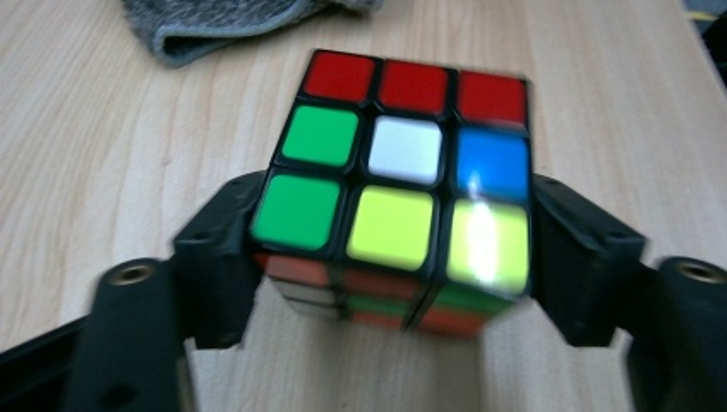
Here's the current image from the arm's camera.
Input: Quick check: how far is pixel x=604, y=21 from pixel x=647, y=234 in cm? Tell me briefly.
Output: Measured in 3D, the distance from pixel x=604, y=21 to pixel x=647, y=234 is 11.9 cm.
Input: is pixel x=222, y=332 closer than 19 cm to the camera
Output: yes
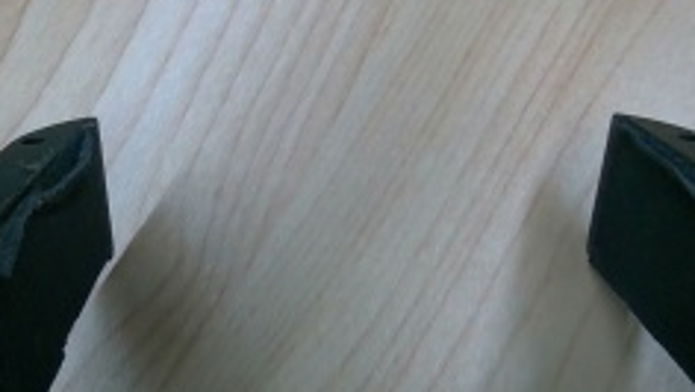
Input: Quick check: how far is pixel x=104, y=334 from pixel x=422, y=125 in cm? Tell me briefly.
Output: Measured in 3D, the distance from pixel x=104, y=334 to pixel x=422, y=125 is 6.2 cm.
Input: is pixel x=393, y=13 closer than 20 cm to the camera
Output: yes
